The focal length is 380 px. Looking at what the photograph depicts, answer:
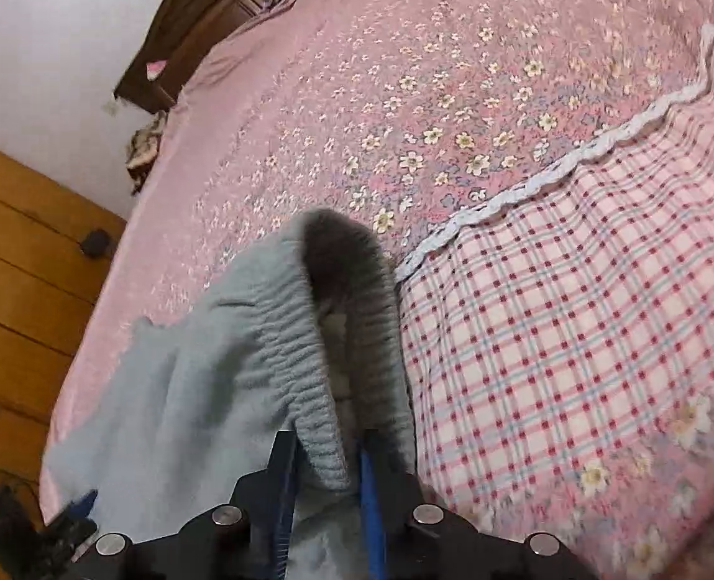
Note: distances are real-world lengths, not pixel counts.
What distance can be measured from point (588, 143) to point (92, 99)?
2693 mm

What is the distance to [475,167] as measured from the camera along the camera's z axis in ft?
0.635

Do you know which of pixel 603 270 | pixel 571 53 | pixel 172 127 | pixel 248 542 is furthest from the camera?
pixel 172 127

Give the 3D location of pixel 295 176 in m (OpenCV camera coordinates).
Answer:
(-0.054, -0.104, 0.338)

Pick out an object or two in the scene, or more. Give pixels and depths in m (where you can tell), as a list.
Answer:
- ribbed elastic waistband (304,374)
- checked bedspread panel (590,324): 0.121 m

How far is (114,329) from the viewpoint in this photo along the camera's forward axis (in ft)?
2.048

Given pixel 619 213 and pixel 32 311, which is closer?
pixel 619 213

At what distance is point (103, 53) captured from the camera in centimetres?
159.7

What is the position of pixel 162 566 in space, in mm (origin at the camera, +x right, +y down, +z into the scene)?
(-40, 55, 56)

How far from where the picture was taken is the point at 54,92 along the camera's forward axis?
1.674 m

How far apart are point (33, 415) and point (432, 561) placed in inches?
92.16

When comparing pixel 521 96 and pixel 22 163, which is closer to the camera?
pixel 521 96

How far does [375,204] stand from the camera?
0.238 metres

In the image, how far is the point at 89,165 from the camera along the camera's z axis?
2166 millimetres

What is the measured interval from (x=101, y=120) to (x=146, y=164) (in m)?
0.730

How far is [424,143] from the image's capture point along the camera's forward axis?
0.757 feet

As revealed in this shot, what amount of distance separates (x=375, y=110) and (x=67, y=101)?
8.582 ft

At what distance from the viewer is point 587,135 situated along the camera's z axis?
15.1 cm
